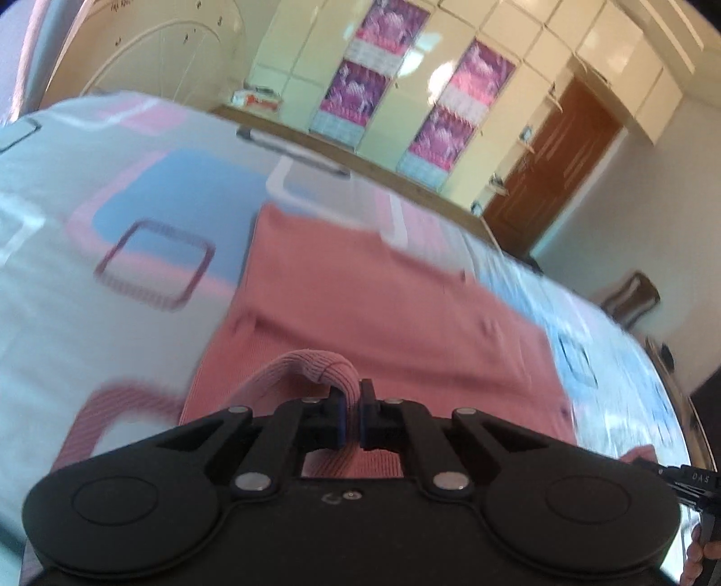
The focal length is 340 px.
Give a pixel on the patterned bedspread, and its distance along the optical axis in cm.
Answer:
(90, 280), 23.3 cm

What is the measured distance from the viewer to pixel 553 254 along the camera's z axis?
3.263m

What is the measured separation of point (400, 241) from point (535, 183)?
3.254m

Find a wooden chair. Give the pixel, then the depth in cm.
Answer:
(631,298), 210.4 cm

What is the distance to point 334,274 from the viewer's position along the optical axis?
39.2 centimetres

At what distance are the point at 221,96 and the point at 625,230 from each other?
3500 mm

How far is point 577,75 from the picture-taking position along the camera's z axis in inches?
79.93

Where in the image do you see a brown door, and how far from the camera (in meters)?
(559, 162), 2.767 meters

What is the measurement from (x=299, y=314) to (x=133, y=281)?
0.541 ft

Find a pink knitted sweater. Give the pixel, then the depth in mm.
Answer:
(360, 289), 395 mm

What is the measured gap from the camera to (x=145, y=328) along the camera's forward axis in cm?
23.7

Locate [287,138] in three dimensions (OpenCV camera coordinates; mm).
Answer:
(-365, -945, 1716)

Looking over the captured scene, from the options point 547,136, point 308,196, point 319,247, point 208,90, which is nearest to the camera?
point 319,247

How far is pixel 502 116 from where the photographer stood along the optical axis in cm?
215.4

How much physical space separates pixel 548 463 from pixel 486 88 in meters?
2.758

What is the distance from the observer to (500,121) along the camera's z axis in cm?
218.6

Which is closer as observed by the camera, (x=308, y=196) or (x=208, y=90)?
(x=308, y=196)

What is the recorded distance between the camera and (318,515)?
5.1cm

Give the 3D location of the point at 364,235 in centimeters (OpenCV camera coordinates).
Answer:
(1.8, -10.2, 48.5)

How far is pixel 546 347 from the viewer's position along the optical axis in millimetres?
520

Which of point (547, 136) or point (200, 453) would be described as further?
point (547, 136)
